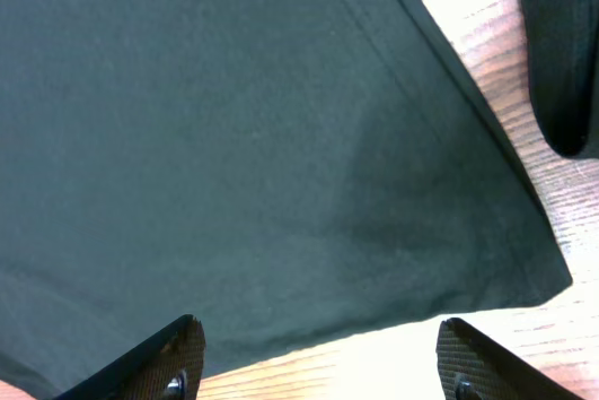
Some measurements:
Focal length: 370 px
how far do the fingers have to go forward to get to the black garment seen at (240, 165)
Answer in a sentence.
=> The approach depth from the fingertips to the black garment seen at (240, 165) is about 0.124m.
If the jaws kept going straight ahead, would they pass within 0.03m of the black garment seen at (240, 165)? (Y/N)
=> N.
